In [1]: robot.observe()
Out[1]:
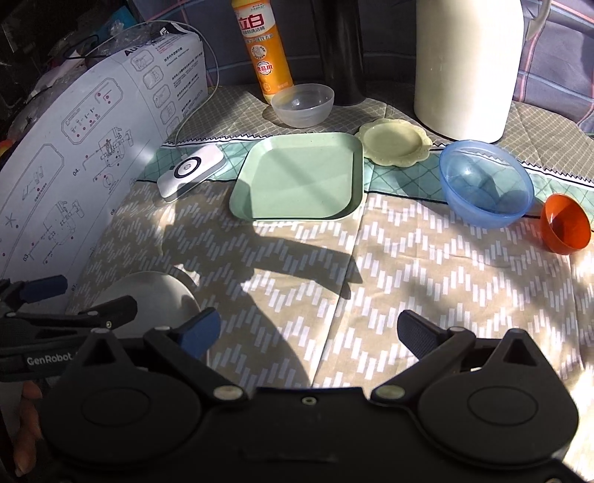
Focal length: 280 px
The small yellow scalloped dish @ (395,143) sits 0.320 m from the camera.
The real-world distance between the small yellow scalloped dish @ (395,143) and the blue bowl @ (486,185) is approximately 0.125 m.
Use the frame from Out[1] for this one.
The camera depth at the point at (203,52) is 0.436 m.
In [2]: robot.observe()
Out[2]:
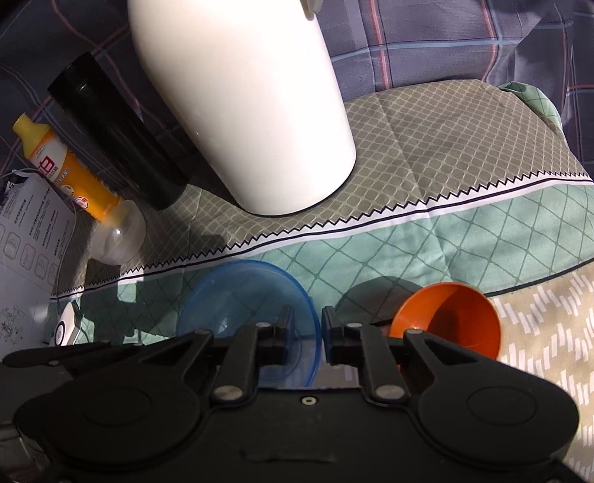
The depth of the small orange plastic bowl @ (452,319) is 0.158 m.
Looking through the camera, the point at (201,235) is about 0.277 m away.
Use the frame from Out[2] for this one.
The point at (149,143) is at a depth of 0.280 m.
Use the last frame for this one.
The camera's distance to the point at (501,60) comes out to 0.243 m.
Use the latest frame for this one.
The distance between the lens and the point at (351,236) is 0.224 m.
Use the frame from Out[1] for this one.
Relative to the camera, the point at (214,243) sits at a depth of 0.281 m.
